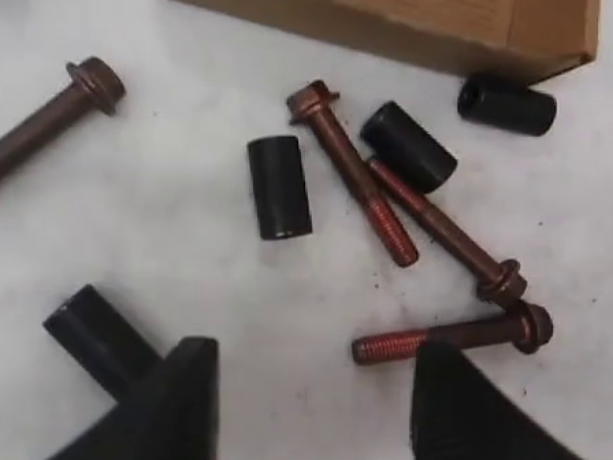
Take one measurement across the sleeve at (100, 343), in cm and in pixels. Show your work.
True size: about 1.8 cm
Opposite edges: (79, 364), (125, 319)
Apparent size = sqrt((125 - 79)^2 + (364 - 319)^2) = 64 px
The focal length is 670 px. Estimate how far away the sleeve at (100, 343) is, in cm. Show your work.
Depth = focal length * true size / apparent size = 670 * 1.8 / 64 = 18.8 cm
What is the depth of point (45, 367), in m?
0.203
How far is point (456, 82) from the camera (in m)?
0.269
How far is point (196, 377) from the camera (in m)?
0.099
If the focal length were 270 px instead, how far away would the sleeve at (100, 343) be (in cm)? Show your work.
Depth = focal length * true size / apparent size = 270 * 1.8 / 64 = 7.6 cm
